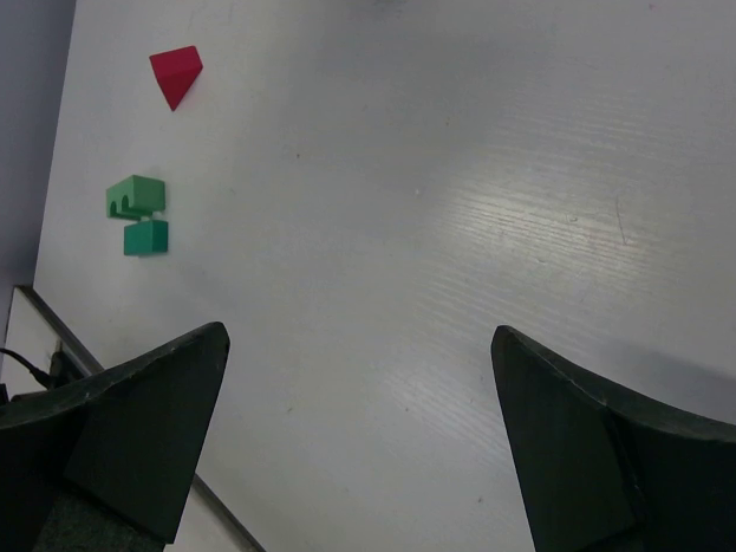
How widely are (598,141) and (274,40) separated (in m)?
0.26

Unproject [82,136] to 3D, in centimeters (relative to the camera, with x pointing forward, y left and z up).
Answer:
(58.3, 36.0, 17.5)

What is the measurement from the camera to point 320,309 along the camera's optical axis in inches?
12.23

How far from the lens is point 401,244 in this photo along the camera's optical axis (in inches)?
10.67

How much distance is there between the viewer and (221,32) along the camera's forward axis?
39.5 centimetres

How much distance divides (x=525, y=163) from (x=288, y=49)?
209 mm

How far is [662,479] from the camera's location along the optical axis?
0.06 m

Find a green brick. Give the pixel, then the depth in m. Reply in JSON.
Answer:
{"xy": [145, 238], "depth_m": 0.435}

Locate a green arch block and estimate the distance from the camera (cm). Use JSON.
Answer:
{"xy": [136, 196], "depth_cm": 42.5}

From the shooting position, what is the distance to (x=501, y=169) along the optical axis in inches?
9.22

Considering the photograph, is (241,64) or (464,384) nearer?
(464,384)

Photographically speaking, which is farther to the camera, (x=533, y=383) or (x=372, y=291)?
(x=372, y=291)

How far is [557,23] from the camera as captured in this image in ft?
0.72

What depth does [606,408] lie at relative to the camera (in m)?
0.08

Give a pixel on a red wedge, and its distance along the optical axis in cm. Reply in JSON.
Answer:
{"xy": [176, 75], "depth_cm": 40.8}

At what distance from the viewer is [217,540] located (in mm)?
365

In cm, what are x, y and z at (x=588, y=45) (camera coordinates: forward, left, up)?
(20.9, -10.2, 10.6)

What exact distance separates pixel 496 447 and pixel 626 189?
13.6cm

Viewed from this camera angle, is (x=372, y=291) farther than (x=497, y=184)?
Yes

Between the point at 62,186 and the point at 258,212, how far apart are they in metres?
0.43
